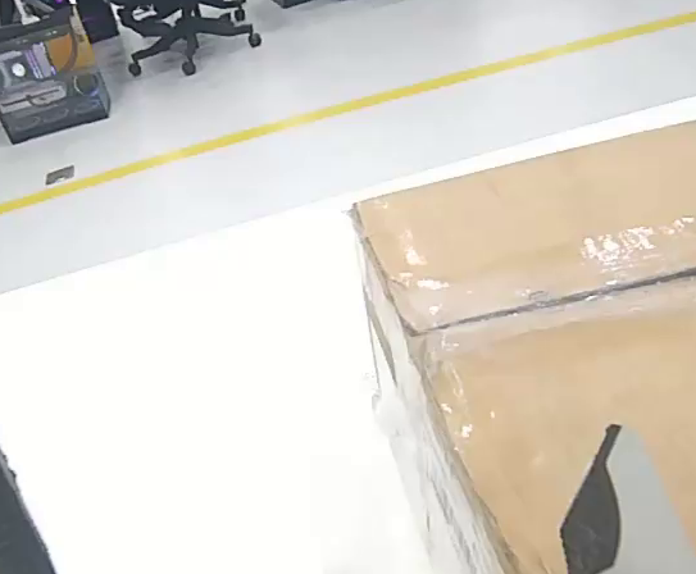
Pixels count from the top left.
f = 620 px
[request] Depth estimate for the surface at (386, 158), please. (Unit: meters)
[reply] around 2.142 meters
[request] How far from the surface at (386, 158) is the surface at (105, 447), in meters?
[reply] around 1.804 meters
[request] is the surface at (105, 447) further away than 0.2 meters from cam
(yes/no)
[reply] yes
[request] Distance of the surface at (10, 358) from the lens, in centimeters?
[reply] around 55.6 centimeters
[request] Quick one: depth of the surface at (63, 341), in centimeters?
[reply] around 56.7 centimeters
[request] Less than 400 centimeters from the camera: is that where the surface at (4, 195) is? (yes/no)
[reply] yes
